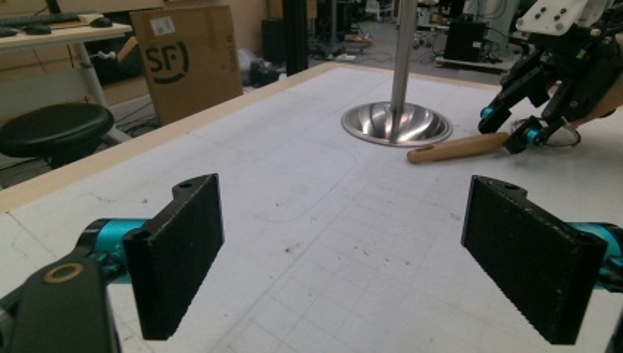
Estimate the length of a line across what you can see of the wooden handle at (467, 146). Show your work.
Real span ≈ 11.7 cm
Endpoints: (407, 158), (504, 140)
Span in the image = √((504 - 407)² + (158 - 140)²) = 99 px
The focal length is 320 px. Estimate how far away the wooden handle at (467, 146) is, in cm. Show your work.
Depth = focal length × real span / span in the image = 320 × 11.7 / 99 = 37.8 cm
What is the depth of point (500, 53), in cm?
317.7
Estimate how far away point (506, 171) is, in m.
0.35
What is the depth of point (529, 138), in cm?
34.1
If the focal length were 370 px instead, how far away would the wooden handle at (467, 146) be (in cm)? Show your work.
Depth = focal length × real span / span in the image = 370 × 11.7 / 99 = 43.7 cm
